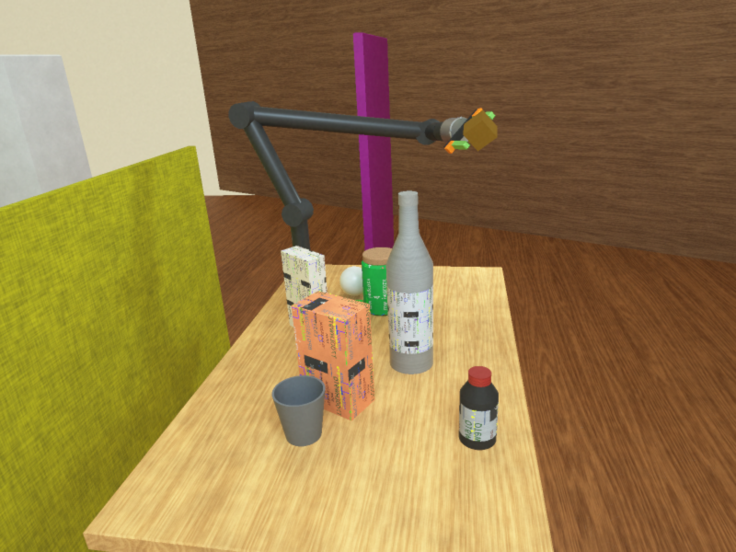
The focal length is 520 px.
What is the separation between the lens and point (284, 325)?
1.062 meters

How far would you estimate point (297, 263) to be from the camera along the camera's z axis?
96.7 centimetres

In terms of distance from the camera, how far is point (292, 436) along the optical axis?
715 millimetres

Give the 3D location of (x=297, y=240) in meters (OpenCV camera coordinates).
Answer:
(-0.169, -0.085, 1.244)

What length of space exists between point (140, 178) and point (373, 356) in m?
0.623

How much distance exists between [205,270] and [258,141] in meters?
0.397

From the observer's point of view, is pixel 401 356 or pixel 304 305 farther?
pixel 401 356

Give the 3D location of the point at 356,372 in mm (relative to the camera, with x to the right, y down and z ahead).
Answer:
(-17, 140, 752)

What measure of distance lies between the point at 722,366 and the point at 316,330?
2.286 metres

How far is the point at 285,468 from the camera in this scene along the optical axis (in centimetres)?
68.4

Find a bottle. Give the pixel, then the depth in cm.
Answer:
(409, 293), 81.7 cm

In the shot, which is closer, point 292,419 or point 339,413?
point 292,419

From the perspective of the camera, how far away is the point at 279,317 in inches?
43.09

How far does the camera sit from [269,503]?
630mm

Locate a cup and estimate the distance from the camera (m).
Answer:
(300,417), 0.693 m

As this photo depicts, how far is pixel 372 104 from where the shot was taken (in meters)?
2.435

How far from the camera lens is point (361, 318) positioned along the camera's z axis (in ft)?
2.416

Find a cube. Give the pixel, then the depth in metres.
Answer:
(480, 131), 0.998 metres

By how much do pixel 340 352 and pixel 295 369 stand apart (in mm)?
205
